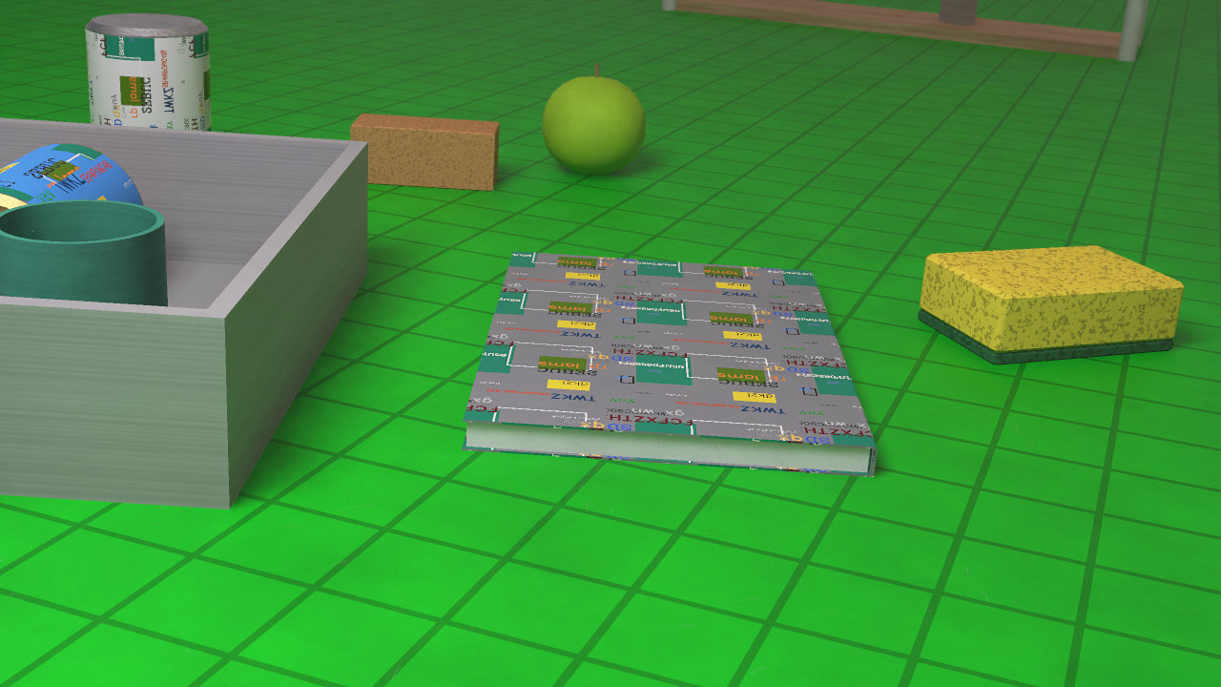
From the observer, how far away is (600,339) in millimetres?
715

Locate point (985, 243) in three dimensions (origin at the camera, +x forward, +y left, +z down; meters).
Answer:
(0.981, -0.247, -0.066)

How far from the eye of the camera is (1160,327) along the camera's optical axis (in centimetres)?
78.6

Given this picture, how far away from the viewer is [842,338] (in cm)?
78.1

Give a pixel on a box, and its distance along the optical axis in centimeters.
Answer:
[429,151], 101.9 centimeters

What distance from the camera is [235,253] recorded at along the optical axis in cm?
82.4

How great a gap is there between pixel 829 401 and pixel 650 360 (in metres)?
0.087

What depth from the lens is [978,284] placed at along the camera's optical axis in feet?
2.503

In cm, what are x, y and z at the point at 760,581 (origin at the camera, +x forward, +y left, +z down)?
(52.6, -5.3, 8.4)

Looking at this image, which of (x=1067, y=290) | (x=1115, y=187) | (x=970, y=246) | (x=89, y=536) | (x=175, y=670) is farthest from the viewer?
(x=1115, y=187)

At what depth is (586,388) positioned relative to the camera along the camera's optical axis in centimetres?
65.3

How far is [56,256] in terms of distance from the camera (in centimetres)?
58.1

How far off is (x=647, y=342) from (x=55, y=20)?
1.154 metres

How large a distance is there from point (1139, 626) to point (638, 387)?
0.775 ft

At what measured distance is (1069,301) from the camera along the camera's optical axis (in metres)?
0.758

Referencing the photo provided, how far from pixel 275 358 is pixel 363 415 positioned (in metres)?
0.051

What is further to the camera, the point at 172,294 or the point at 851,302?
the point at 851,302

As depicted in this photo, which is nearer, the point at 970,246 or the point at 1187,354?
the point at 1187,354
